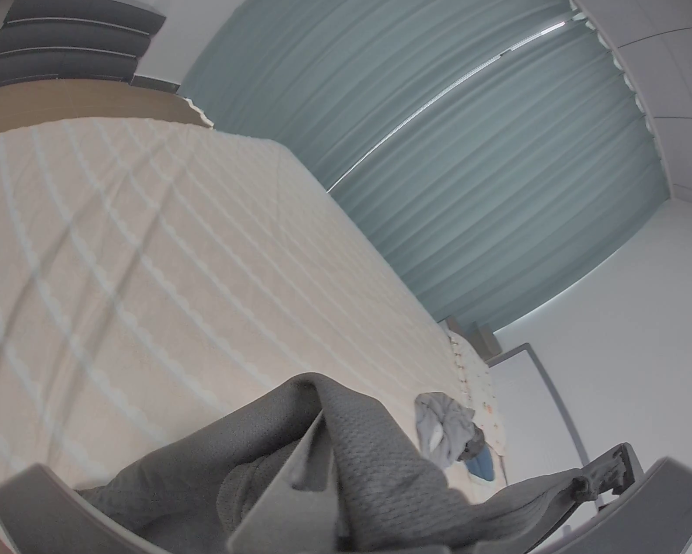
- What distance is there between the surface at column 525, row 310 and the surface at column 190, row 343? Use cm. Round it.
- 209 centimeters
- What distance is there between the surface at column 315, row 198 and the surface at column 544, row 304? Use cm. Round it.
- 187 centimeters
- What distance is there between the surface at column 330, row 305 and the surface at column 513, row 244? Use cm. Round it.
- 147 centimeters
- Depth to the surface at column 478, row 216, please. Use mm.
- 1347 millimeters
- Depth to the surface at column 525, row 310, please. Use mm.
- 1515 millimeters
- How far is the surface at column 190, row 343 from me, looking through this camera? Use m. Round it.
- 0.26 meters
